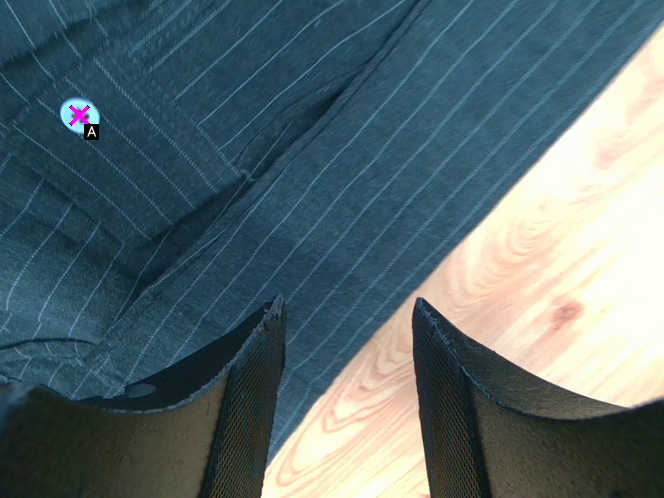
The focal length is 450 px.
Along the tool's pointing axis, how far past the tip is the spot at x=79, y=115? 50 millimeters.
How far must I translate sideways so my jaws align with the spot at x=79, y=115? Left: 91 millimeters.
